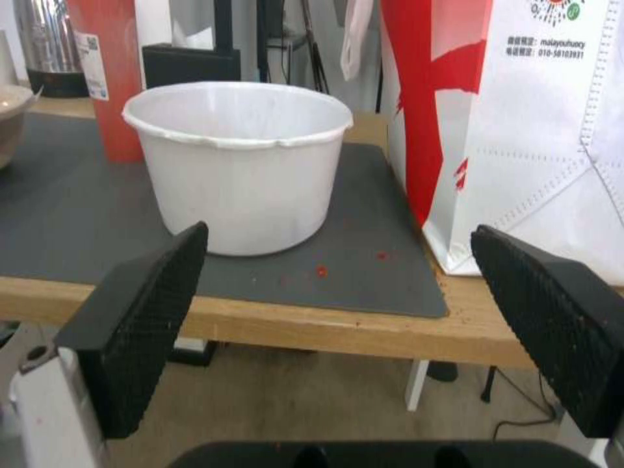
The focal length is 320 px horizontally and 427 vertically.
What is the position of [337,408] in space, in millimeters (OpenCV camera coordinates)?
(91, 498, 1195)

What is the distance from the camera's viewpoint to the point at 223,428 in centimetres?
107.4

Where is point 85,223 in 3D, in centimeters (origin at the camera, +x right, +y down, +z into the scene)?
(-23.8, -0.8, 32.6)

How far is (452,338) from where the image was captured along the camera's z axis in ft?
0.82

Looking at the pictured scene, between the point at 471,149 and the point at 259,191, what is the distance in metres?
0.19

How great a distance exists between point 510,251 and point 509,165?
0.715 ft

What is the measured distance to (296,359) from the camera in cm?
134.0

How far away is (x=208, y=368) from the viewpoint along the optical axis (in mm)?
1260

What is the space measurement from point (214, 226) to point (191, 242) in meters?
0.18

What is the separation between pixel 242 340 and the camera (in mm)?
257

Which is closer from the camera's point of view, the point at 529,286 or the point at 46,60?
the point at 529,286

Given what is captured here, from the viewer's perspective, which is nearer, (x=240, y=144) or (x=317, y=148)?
(x=240, y=144)

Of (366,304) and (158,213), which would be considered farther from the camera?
(158,213)

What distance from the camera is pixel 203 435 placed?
3.408 ft

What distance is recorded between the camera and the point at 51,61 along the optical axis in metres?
0.70

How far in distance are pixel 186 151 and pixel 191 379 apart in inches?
44.45

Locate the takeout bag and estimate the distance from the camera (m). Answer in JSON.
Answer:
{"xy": [520, 123], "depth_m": 0.266}

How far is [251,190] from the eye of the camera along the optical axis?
10.55 inches
